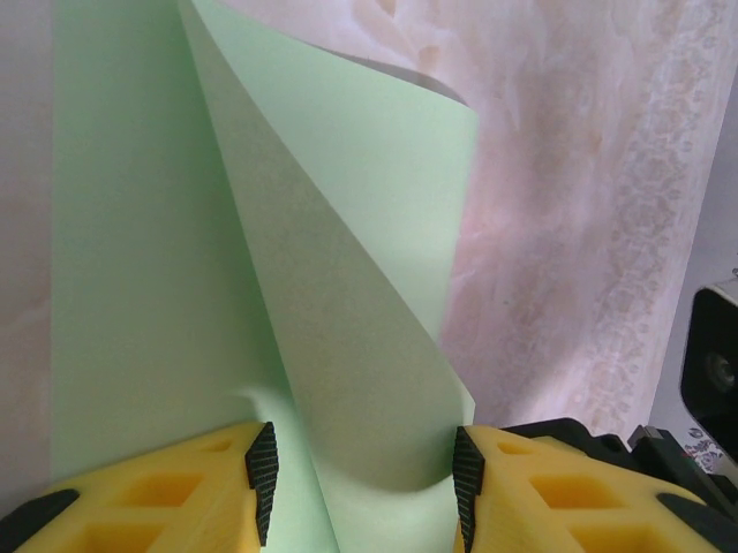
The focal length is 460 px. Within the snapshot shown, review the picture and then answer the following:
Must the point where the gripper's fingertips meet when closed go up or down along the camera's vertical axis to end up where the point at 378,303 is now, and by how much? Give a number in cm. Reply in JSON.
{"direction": "up", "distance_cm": 3.0}

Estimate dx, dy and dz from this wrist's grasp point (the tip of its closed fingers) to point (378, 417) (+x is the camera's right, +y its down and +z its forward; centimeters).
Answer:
(0.3, -0.5, 0.2)

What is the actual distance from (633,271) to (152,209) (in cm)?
33.3

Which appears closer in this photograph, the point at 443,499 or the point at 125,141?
the point at 125,141

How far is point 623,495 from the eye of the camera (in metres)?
0.06

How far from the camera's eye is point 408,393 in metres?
0.10

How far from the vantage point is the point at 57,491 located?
0.06 meters

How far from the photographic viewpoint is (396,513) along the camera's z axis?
0.357 feet

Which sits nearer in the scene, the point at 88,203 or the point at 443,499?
the point at 88,203

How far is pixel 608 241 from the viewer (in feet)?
0.83

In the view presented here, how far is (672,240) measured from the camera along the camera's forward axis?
401 mm

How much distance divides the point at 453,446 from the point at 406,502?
19 millimetres

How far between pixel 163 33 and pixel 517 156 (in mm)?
120

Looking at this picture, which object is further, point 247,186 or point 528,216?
point 528,216

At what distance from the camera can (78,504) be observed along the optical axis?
0.198 feet

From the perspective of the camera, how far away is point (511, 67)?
0.14 metres

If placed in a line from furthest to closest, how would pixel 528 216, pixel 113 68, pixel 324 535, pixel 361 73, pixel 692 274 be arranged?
1. pixel 692 274
2. pixel 528 216
3. pixel 324 535
4. pixel 361 73
5. pixel 113 68

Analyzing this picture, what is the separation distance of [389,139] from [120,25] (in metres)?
0.06

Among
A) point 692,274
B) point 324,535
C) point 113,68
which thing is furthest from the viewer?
point 692,274

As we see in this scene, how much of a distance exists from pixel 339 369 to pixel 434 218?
5.3cm

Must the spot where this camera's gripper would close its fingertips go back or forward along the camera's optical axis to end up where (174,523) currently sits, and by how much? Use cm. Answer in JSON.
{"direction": "back", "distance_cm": 3.8}

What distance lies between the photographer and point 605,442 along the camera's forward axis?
144 mm

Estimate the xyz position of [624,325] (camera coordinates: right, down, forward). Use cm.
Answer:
(19.4, 3.3, 33.2)

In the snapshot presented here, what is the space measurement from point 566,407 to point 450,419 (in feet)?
0.65

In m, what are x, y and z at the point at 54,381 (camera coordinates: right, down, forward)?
(-0.044, 0.015, 0.065)

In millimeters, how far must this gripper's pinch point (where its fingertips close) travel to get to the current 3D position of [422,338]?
25

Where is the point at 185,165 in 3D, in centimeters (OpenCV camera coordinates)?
(-2.8, -1.8, 7.2)
